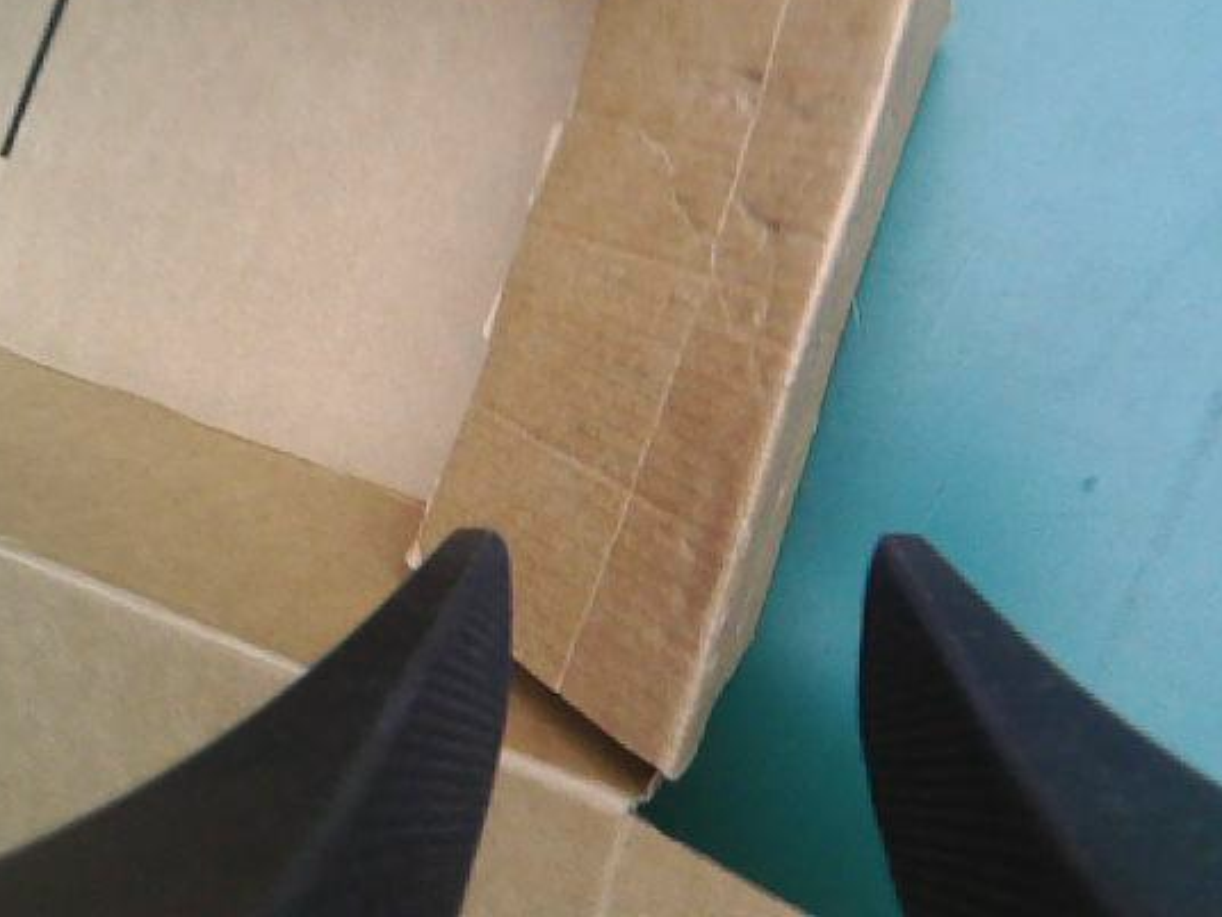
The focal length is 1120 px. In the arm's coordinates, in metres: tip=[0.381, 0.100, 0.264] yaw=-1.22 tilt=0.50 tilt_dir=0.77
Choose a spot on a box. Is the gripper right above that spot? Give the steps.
Box: pixel (418, 176)
Going straight down, the gripper lands at: (821, 497)
Error right in the image ~ -0.120 m
Error up in the image ~ 0.091 m
Image right, in the arm's axes = (cos(yaw), sin(yaw)) = (cos(-1.22), sin(-1.22)) = (0.344, -0.939)
Image up, in the arm's axes = (-sin(yaw), cos(yaw)) = (0.939, 0.344)
Move = error right * image right + error up * image up = -0.120 * (0.344, -0.939) + 0.091 * (0.939, 0.344) = (0.044, 0.144) m
Goal = tip + move = (0.381, 0.100) + (0.044, 0.144) = (0.425, 0.244) m
Length of the move = sqrt(0.044**2 + 0.144**2) = 0.151 m
Lined up (within 0.02 m)? 0.151 >= 0.02, so no
